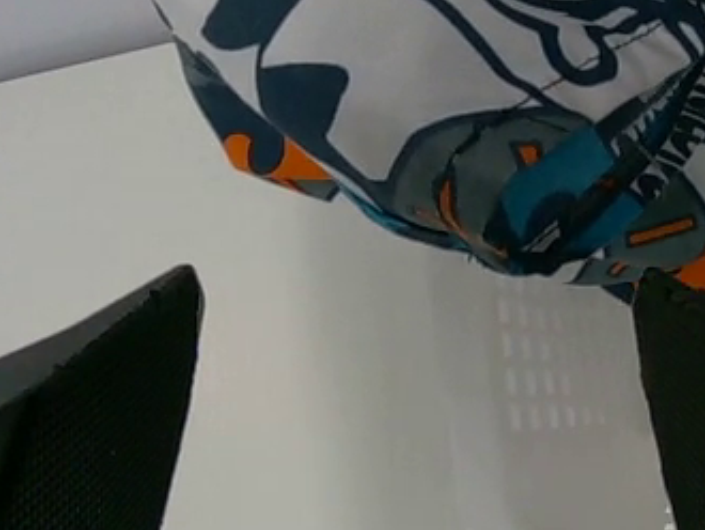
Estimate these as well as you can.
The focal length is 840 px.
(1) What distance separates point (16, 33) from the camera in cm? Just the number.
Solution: 38.3
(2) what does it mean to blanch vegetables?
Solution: boil them briefly, then cool in ice water
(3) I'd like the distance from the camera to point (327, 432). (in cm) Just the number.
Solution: 39.3
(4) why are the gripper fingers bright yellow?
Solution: they're not yellow, they're black
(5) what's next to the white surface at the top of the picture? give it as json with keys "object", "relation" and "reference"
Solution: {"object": "patterned fabric", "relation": "next to", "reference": "white surface"}
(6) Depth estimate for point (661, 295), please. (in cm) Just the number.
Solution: 13.0
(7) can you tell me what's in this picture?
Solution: a bunched piece of white, navy, teal and orange printed fabric hangs in at the top, in front of a plain whitish surface with a patch of small pale marks, with dark gripper fingers at both sides.
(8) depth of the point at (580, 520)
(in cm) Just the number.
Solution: 34.2
